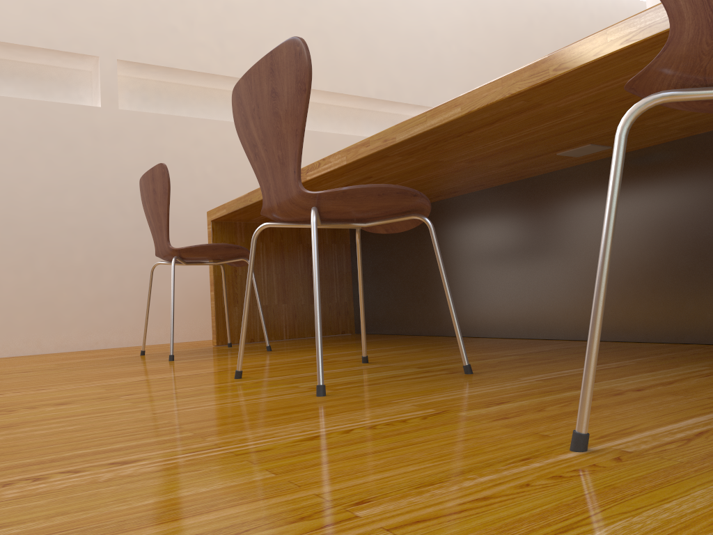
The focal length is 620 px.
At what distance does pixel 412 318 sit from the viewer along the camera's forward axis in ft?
8.90

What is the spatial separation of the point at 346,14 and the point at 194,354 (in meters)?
2.58

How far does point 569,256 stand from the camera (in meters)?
2.00

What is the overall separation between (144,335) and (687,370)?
192 centimetres

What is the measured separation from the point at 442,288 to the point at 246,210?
0.86m

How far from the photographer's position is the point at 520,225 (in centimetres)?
217

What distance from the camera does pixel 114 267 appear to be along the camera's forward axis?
3081 mm

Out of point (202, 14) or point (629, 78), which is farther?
point (202, 14)

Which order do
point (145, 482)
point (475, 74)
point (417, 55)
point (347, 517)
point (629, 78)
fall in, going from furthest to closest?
point (475, 74) → point (417, 55) → point (629, 78) → point (145, 482) → point (347, 517)

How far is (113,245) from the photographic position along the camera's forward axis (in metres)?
3.09

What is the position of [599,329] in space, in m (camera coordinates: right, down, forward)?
(0.25, 0.06, 0.64)

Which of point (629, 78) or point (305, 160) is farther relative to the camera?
point (305, 160)

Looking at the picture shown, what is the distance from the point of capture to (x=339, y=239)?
311 centimetres

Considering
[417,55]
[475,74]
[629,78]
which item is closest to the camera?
[629,78]

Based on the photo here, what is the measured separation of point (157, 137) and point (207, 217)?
2.44ft

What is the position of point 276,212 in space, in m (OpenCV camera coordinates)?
(-0.18, -0.12, 1.39)

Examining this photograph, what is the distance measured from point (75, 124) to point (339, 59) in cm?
165

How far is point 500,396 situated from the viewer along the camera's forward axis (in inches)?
39.7

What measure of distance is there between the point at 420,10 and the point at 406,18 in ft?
0.49

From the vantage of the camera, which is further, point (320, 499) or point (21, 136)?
point (21, 136)

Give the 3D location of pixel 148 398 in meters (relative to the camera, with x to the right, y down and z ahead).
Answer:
(-0.41, 0.26, 1.22)

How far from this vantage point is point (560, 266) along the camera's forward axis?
2.03m

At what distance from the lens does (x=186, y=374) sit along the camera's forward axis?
1.63 metres
